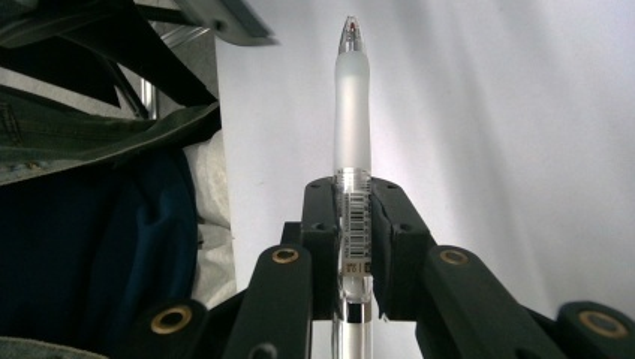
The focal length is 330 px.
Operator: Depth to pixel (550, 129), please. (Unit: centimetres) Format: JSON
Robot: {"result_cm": 16.9}
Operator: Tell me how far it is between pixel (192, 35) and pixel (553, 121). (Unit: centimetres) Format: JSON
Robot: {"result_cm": 151.8}
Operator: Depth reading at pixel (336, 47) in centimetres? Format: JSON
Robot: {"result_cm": 23.8}
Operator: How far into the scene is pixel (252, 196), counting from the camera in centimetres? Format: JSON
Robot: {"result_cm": 24.3}
